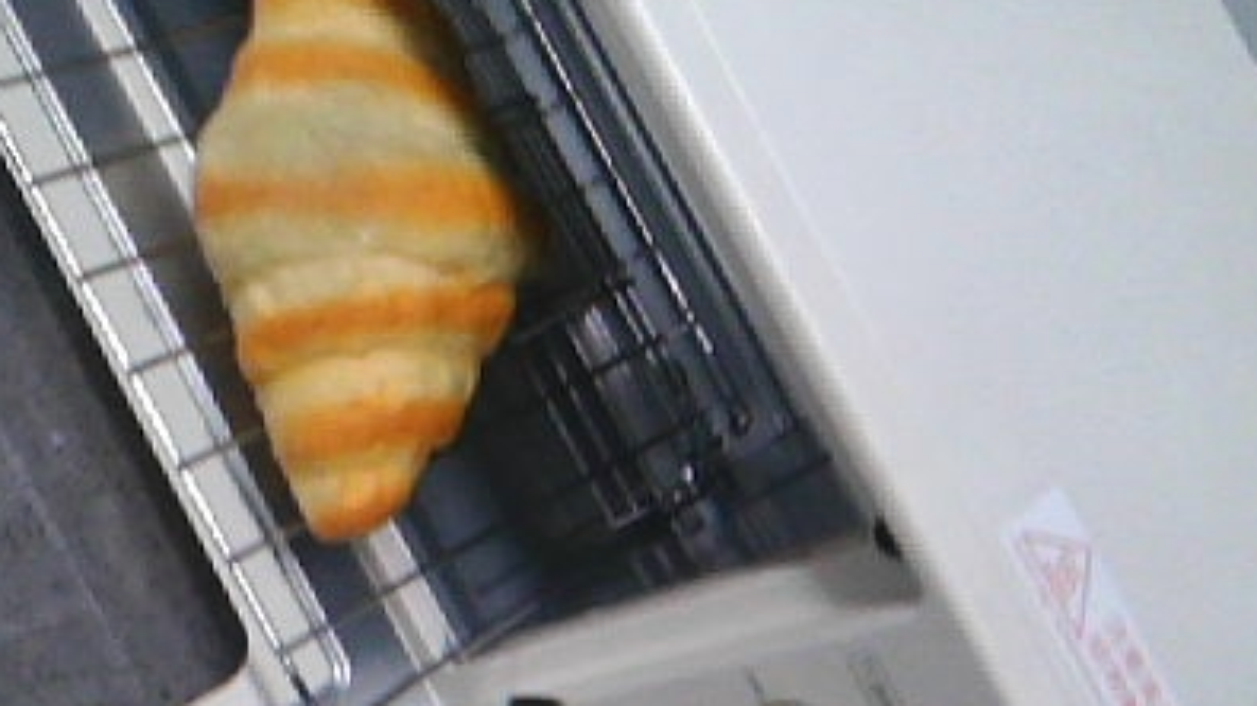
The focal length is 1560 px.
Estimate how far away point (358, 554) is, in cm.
39.4
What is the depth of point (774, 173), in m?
0.272
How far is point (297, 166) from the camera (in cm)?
32.3
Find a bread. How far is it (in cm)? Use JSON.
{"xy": [367, 236], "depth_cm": 32.0}
